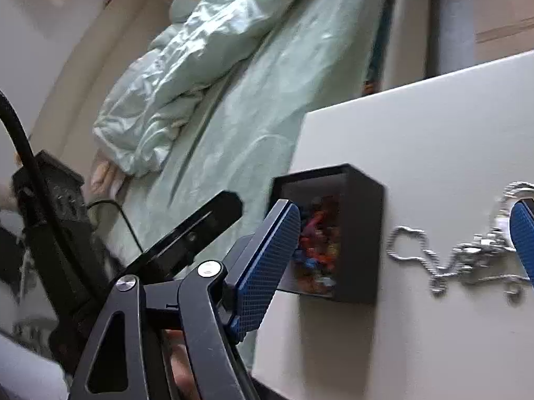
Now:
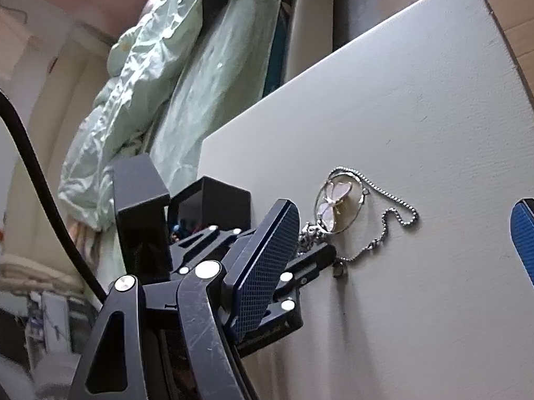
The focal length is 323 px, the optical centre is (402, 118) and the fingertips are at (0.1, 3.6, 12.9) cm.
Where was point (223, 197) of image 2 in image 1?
[363, 188]
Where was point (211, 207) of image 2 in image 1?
[351, 199]
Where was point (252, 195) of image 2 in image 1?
[388, 190]
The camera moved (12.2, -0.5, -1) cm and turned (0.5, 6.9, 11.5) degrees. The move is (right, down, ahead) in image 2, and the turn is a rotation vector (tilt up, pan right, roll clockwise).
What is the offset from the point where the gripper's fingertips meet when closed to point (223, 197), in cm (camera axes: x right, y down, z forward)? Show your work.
In image 1: (363, 188)
Lens distortion: too large to triangulate
Depth by eye ≈ 27.5 cm
Right of the camera ≈ -17.5 cm
Down from the camera ≈ 7.7 cm
Offset = (right, down, depth) - fingertips = (-17.5, 7.7, 27.5) - (0.1, 3.6, 12.9) = (-17.6, 4.1, 14.6) cm
Between the fingers? no
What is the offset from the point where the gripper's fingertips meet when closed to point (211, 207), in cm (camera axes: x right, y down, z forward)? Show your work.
In image 1: (351, 199)
Lens distortion: too large to triangulate
Depth by eye ≈ 25.7 cm
Right of the camera ≈ -18.0 cm
Down from the camera ≈ 8.3 cm
Offset = (right, down, depth) - fingertips = (-18.0, 8.3, 25.7) - (0.1, 3.6, 12.9) = (-18.1, 4.7, 12.8) cm
Between the fingers? no
